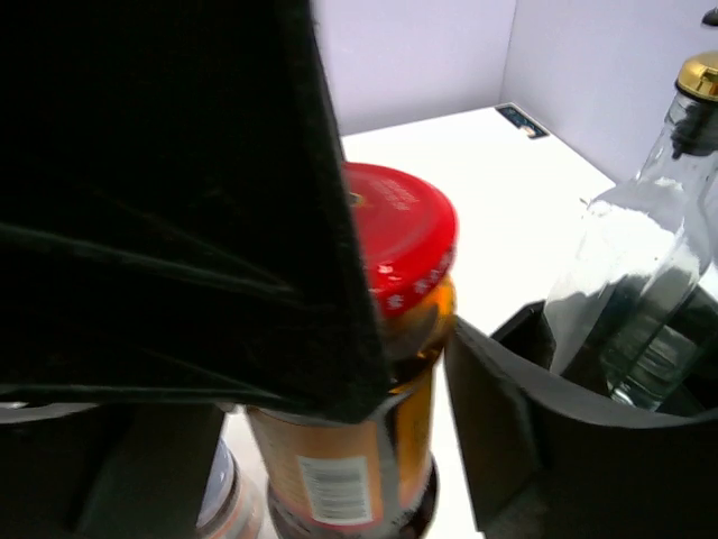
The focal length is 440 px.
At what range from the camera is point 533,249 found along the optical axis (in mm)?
488

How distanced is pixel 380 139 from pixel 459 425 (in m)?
0.597

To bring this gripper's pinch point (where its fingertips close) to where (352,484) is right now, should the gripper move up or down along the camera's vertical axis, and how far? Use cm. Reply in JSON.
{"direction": "down", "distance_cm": 3.5}

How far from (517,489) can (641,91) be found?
600 millimetres

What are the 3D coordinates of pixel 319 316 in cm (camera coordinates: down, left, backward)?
(0.6, 0.6, -6.8)

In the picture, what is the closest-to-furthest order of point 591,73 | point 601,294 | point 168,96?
point 168,96
point 601,294
point 591,73

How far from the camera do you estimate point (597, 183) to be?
1.864ft

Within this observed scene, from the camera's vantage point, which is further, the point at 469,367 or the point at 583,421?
the point at 469,367

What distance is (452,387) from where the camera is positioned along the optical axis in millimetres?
138

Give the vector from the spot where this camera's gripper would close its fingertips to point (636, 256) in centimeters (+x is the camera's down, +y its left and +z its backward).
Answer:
(-2.7, -14.8, -7.3)

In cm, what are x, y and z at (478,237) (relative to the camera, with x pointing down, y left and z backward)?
(-4.5, -13.7, -50.6)

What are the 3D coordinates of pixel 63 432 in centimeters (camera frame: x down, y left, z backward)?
(2.3, 4.3, -6.3)

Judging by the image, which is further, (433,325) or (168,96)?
(433,325)

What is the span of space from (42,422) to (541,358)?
33.4cm

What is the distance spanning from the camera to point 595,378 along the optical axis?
29.6 centimetres

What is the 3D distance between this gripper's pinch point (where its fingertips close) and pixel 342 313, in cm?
8.1

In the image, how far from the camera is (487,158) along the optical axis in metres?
0.620

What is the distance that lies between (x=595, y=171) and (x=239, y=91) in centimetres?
64.6

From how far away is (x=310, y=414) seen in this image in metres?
0.081

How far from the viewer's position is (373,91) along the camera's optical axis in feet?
2.263

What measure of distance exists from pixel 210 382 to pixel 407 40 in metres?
0.698

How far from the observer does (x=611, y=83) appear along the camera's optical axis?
1.822 feet

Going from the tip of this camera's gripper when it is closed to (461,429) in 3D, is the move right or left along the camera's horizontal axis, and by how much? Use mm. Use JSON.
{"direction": "right", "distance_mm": 36}

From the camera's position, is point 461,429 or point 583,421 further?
point 461,429

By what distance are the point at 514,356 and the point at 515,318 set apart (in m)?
0.254

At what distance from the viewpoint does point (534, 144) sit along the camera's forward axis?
643mm

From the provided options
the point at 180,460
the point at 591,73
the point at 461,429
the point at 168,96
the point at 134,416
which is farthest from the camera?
the point at 591,73
